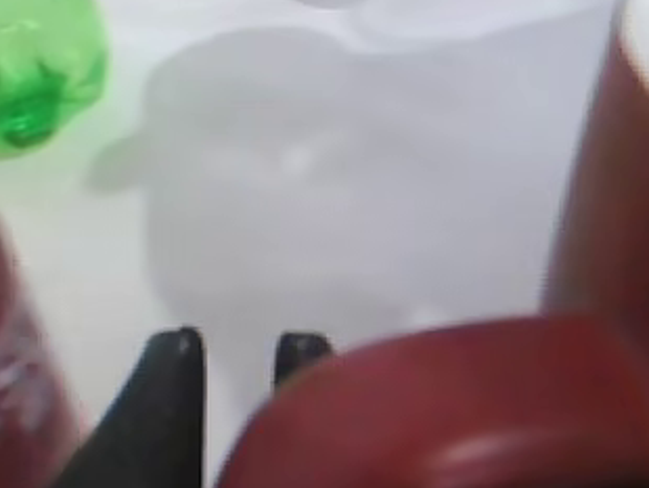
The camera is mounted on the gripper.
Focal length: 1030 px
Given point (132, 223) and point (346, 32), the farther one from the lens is point (346, 32).
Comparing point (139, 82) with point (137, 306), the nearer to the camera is point (137, 306).
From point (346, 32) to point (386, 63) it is 24 millimetres.
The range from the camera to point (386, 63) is 307 millimetres.
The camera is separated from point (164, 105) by 305 millimetres.
